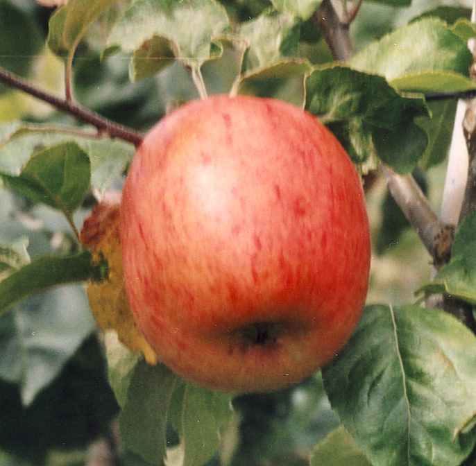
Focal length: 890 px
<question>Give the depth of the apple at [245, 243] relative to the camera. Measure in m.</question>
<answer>The camera is 0.22 m from the apple at [245, 243].</answer>
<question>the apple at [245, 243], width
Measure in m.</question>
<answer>Somewhere near 0.08 m.</answer>
